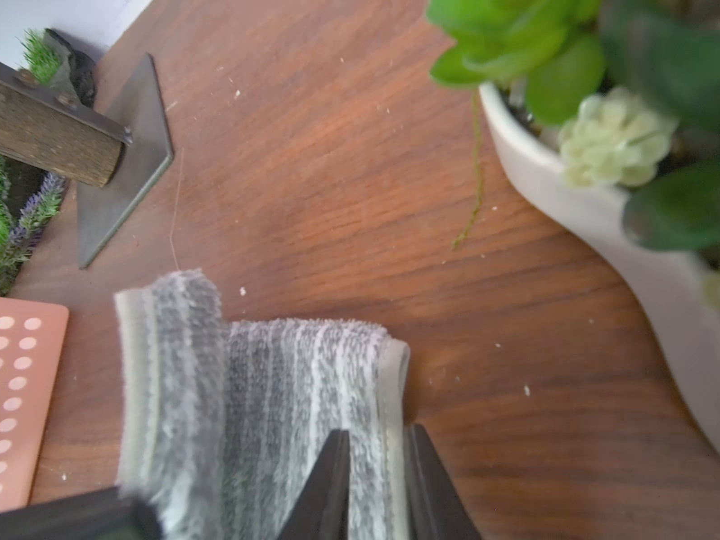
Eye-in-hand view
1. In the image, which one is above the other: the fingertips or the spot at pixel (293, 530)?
the fingertips
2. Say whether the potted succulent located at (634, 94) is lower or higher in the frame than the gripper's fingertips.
higher
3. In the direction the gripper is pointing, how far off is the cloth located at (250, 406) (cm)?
~2.8 cm
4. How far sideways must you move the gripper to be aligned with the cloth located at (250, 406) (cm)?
left: 4.9 cm
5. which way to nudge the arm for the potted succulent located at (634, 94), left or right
right
